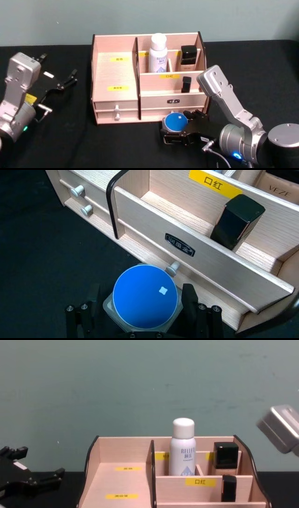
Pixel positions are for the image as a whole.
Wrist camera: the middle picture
From the image, the width of the blue-lidded watermelon frost jar at [145, 297] is estimated at 2 inches.
From the lens, the blue-lidded watermelon frost jar at [145, 297] is about 7 inches away.
